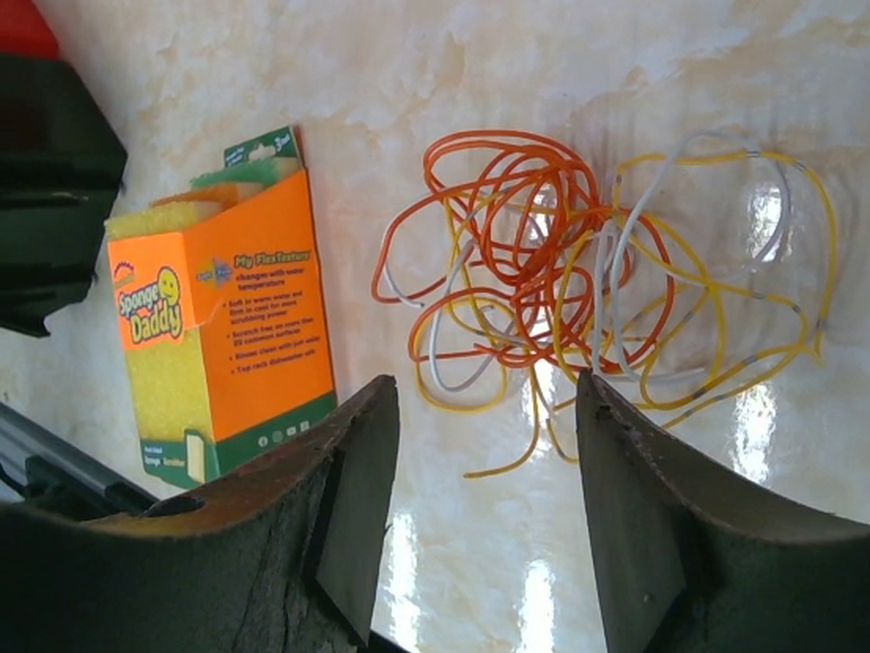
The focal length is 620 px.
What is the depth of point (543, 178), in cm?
19.6
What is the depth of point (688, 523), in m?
0.068
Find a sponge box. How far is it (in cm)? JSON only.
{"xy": [222, 315], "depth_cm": 25.8}
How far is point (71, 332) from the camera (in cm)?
49.9
